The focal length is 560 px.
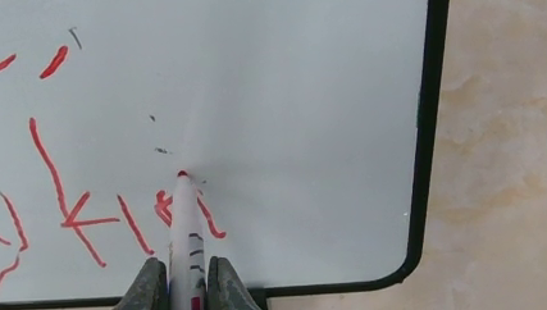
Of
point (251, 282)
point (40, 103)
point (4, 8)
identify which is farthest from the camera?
point (251, 282)

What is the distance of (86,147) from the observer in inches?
7.65

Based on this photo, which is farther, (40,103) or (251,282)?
(251,282)

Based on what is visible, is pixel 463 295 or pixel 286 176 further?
pixel 463 295

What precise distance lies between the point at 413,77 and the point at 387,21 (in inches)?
0.87

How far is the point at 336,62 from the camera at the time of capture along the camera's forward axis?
181 millimetres

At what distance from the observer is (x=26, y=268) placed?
23.1 centimetres

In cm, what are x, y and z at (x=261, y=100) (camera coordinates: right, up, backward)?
(-0.4, 1.8, -18.7)

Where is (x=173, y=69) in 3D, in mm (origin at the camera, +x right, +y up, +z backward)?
(-33, 27, -179)

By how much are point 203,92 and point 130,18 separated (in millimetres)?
34

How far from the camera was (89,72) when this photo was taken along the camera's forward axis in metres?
0.177

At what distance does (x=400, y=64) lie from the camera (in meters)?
0.183

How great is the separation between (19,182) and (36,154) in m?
0.016

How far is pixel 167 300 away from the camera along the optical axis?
0.104 m

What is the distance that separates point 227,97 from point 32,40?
0.065 m

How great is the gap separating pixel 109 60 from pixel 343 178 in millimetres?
94

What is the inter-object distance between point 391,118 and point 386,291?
0.349 feet

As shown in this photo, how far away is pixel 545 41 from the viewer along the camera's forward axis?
30.1 cm

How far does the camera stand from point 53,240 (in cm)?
22.1

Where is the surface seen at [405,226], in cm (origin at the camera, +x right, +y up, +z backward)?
(5.1, -2.8, -22.4)

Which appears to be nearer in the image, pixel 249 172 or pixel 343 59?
pixel 343 59

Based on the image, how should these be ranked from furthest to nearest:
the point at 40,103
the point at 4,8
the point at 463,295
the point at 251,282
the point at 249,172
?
the point at 463,295
the point at 251,282
the point at 249,172
the point at 40,103
the point at 4,8

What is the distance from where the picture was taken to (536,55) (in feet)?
0.982
